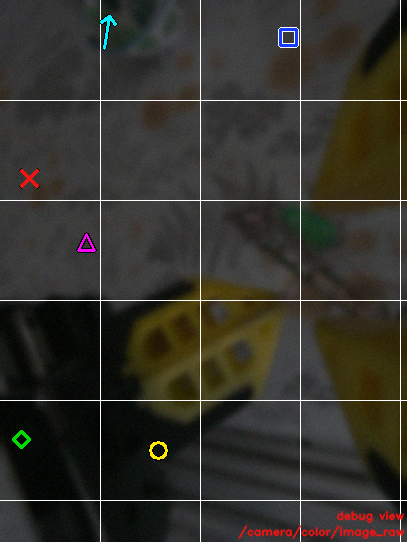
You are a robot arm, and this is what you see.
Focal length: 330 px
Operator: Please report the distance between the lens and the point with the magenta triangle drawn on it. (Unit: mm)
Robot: approximately 404 mm
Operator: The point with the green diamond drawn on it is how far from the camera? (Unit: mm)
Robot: approximately 79 mm
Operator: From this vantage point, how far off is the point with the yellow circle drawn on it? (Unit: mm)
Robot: approximately 111 mm
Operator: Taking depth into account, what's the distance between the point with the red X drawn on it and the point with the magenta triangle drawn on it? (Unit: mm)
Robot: approximately 164 mm
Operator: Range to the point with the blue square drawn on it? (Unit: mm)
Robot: approximately 284 mm
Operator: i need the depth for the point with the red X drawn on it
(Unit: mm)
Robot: approximately 476 mm
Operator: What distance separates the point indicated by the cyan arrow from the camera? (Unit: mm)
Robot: approximately 357 mm
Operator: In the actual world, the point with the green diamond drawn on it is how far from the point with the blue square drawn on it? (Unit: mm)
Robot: approximately 339 mm
